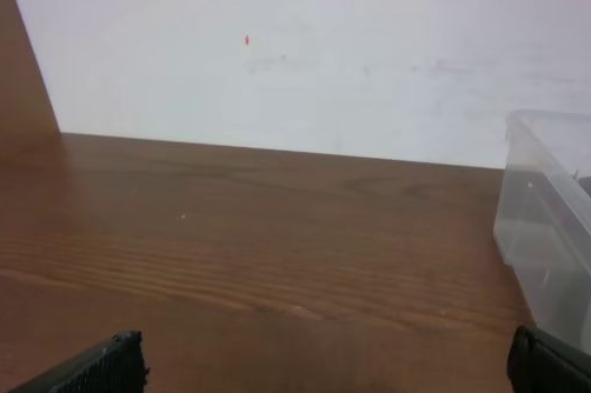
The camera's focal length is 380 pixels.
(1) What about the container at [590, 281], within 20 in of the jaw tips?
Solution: yep
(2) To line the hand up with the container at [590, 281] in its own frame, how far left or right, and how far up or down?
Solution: right 6.6 in, down 2.7 in
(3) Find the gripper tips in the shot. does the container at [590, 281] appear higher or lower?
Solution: higher
